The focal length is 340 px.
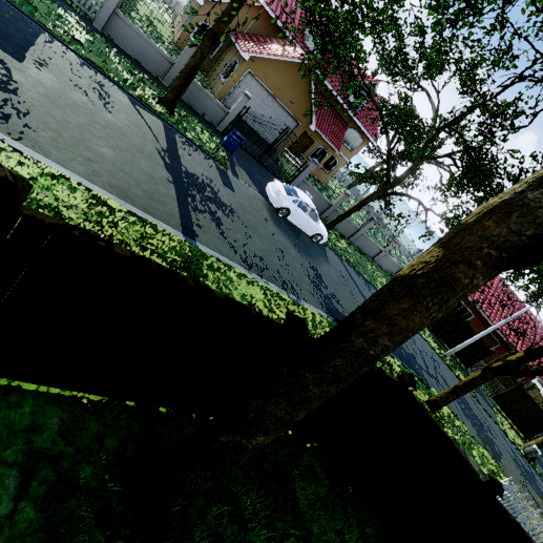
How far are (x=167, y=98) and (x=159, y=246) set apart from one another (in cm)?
912

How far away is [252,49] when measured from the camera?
775 inches

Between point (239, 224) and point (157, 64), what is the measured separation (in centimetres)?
950

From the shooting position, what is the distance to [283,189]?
16242mm

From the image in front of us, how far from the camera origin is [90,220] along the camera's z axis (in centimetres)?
680

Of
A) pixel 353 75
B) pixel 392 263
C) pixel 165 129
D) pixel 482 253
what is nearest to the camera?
pixel 482 253

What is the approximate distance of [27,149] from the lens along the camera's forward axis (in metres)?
6.82

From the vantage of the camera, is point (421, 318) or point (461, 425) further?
point (461, 425)

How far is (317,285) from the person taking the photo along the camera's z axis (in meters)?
14.5

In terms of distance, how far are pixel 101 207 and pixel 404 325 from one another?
6.84 m

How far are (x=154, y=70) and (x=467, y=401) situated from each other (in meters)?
25.8

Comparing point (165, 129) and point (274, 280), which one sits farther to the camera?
point (165, 129)

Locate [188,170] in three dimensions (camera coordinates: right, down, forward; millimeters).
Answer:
(-2982, -3682, 11994)

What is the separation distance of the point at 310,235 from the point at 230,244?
7929 mm

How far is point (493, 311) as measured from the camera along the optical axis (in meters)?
31.2

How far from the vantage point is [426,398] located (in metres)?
15.4

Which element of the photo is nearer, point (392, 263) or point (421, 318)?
point (421, 318)

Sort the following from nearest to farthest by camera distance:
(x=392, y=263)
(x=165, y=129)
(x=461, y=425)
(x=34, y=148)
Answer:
(x=34, y=148), (x=165, y=129), (x=461, y=425), (x=392, y=263)

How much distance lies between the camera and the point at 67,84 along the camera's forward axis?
31.2 feet

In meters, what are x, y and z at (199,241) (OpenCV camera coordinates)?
(-2.05, -0.90, 9.55)

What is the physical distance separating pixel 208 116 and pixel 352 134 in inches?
712

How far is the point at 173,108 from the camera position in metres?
14.1

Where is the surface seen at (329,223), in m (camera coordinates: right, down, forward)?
(3.72, -3.17, 21.34)
